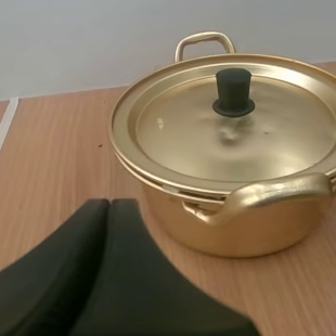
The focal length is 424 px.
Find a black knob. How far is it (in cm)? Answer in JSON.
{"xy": [232, 91], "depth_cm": 27.1}
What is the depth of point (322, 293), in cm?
24.7
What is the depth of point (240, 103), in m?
0.28
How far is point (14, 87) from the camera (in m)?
0.49
